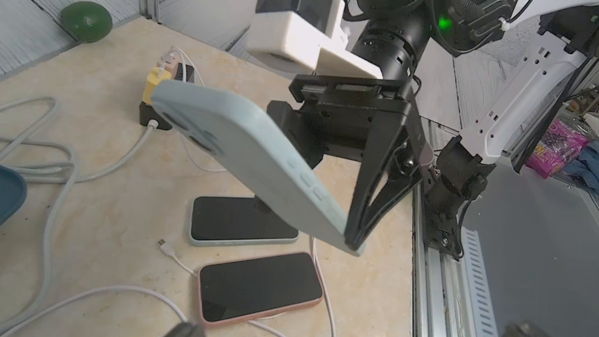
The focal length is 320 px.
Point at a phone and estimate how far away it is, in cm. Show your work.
Position in the image: (258, 287)
Edges: (199, 297), (318, 278)
Span in pixels = √((318 - 199)² + (297 - 278)²) = 121 px
Actual span ≈ 14.3 cm
Distance = focal length × actual span / span in pixels = 320 × 14.3 / 121 = 37.8 cm
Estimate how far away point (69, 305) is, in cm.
32.6
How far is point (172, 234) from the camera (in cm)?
41.1
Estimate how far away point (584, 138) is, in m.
0.836
